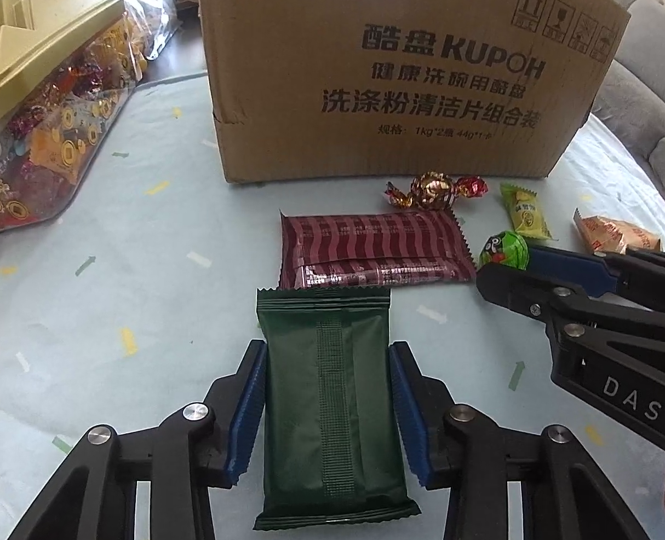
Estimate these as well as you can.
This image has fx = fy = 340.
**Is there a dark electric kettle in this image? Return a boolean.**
False

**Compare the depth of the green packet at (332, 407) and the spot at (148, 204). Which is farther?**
The spot at (148, 204)

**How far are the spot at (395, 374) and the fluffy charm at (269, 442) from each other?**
I can't tell, because I don't see any fluffy charm.

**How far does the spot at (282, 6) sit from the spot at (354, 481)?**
Around 16.8 cm

